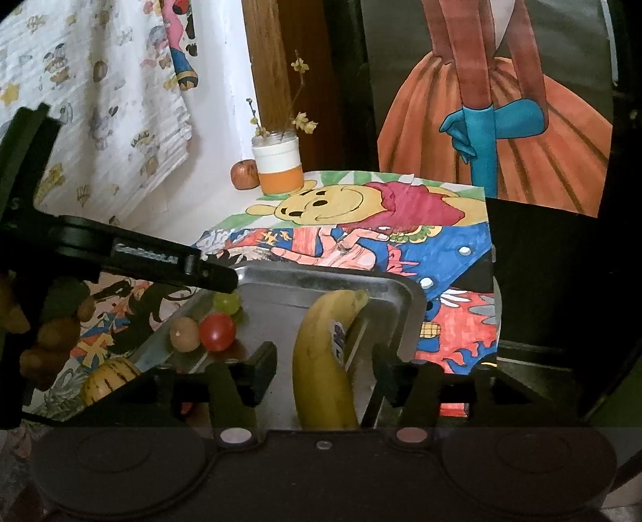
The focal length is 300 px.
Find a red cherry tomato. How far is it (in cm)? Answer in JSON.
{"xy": [217, 329], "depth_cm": 21.8}
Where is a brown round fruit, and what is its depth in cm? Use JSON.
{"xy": [183, 332], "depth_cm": 21.7}
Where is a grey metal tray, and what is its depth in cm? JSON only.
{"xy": [277, 294], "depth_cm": 27.7}
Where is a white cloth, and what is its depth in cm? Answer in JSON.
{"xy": [105, 80], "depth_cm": 28.6}
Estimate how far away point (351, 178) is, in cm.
51.8
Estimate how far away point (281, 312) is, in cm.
25.5
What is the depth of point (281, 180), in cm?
50.1
